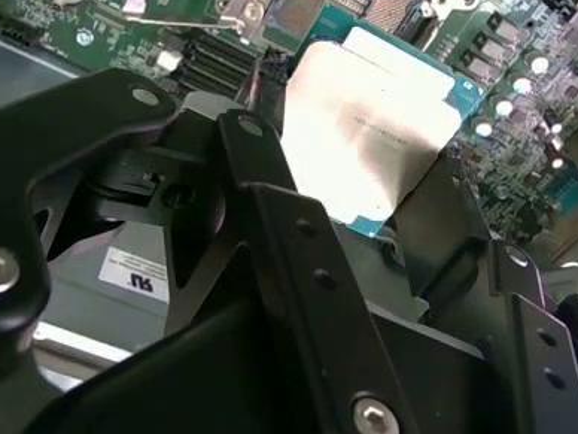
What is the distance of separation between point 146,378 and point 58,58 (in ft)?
0.85

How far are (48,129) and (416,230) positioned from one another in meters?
0.09

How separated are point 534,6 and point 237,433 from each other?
0.821 ft

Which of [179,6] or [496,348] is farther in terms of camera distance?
[179,6]

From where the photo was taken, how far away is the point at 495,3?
25.3 centimetres

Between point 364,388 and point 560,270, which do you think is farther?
point 560,270

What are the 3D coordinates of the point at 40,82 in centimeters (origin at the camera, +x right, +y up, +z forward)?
(-11.4, 6.2, 26.9)

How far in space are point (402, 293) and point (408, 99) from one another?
173mm

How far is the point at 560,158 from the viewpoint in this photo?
0.964 feet

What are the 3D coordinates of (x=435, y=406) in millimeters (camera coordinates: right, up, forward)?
(20, -25, 80)

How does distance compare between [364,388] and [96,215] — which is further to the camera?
[96,215]

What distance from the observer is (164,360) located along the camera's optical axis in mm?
68

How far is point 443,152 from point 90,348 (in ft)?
0.39

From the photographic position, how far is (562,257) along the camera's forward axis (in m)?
0.31

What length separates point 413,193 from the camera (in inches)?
6.14

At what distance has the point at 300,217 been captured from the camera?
90 millimetres

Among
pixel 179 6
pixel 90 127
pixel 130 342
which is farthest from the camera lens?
pixel 179 6

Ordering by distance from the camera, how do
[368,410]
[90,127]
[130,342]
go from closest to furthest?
1. [368,410]
2. [90,127]
3. [130,342]

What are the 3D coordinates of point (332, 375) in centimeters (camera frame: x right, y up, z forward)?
(0.5, -1.7, 6.6)

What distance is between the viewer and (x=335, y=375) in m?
0.07

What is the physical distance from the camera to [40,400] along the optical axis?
65 mm

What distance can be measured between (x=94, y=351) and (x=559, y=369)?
13.7 cm

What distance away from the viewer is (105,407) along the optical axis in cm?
6.1
